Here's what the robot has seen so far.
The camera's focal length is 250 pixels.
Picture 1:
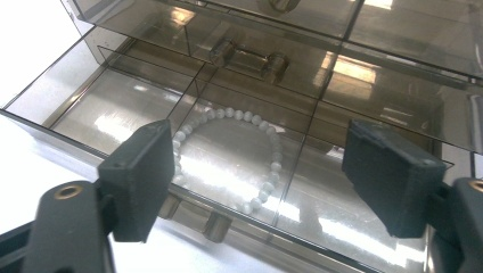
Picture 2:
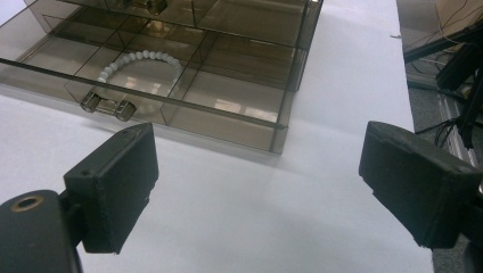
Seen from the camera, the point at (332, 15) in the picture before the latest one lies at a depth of 86 mm.
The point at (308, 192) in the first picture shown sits 132 mm from the camera.
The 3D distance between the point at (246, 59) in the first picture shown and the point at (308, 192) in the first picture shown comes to 75 mm.
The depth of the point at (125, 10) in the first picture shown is 124 mm.
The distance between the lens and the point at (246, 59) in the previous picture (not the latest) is 114 mm.
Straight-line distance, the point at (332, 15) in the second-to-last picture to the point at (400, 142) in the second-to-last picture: 49 mm.
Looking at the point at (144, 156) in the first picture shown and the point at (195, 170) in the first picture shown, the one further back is the point at (195, 170) in the first picture shown.
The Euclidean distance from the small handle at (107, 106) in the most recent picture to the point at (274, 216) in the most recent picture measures 125 mm.
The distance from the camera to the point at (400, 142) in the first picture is 72 mm.
